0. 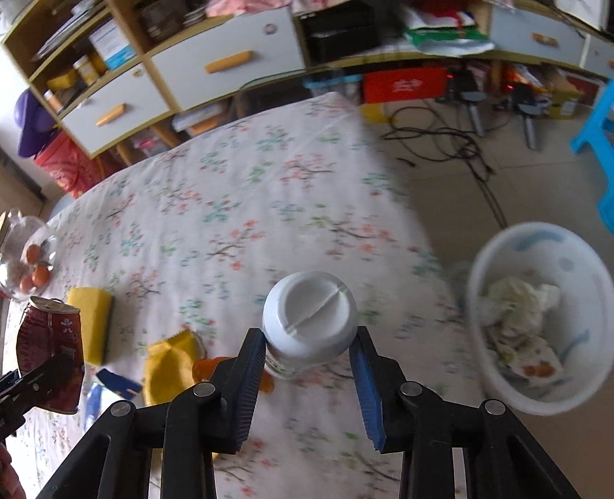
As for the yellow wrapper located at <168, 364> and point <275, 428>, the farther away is the yellow wrapper located at <168, 364>.
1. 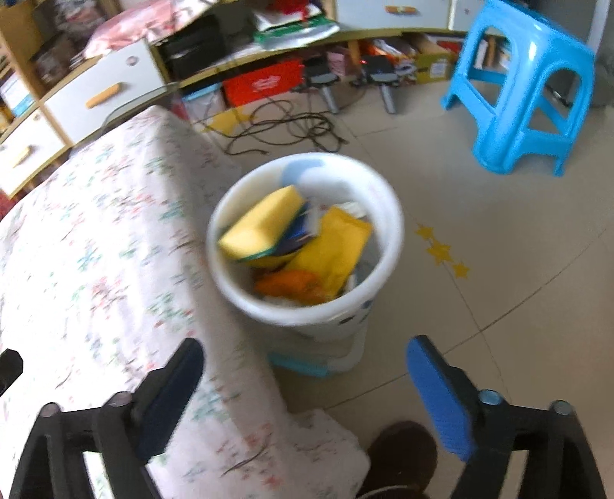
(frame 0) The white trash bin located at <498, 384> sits 147 millimeters from the camera.
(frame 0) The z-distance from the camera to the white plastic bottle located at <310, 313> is 97 millimeters.
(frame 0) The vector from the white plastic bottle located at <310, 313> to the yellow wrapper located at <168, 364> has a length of 165 millimeters.
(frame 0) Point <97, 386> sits 195 millimeters from the camera.
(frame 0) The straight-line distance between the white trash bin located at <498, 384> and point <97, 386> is 369 millimeters.
